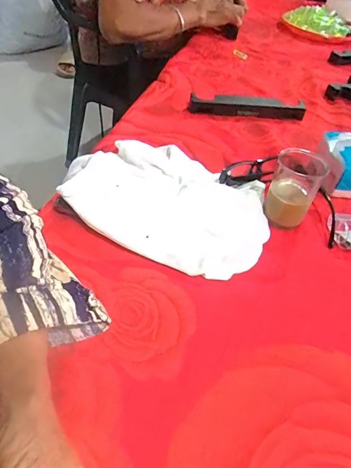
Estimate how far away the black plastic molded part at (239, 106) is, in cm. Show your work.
Opposite edges: (188, 103), (305, 110)
Real size ≈ 20.4 cm
Apparent size = √((305 − 188)² + (110 − 103)²) = 117 px
Focal length ≈ 360 px
Depth = focal length × real size / apparent size = 360 × 20.4 / 117 = 62.8 cm
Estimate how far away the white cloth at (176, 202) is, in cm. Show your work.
Opposite edges: (71, 163), (263, 246)
Real size ≈ 24.5 cm
Apparent size = √((263 − 71)² + (246 − 163)²) = 209 px
Depth = focal length × real size / apparent size = 360 × 24.5 / 209 = 42.2 cm
